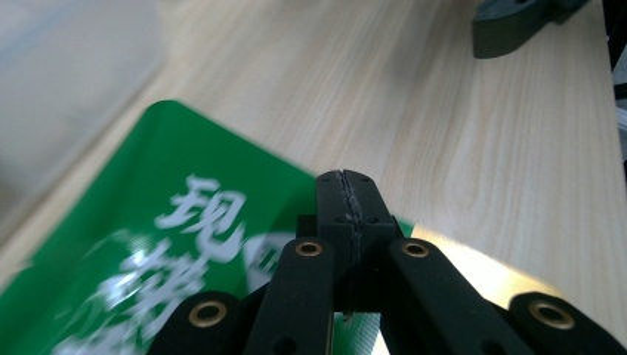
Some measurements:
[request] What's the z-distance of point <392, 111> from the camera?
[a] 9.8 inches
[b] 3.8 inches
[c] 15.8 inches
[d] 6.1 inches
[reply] d
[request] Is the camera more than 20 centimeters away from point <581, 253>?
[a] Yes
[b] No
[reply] b
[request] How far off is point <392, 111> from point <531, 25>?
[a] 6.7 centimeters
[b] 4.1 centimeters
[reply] a
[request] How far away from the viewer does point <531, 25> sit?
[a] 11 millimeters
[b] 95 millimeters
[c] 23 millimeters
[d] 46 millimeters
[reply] b
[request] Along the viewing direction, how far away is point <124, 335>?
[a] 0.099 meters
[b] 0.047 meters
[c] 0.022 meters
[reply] a
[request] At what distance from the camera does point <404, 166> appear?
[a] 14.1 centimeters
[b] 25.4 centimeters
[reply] a
